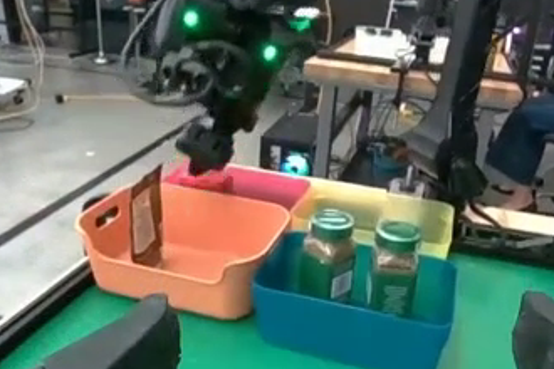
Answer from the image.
For the blue bin located at (385, 343), what's the left/right correction for the gripper?
Options: 0.07 m to the right | 0.07 m to the left

0.07 m to the right

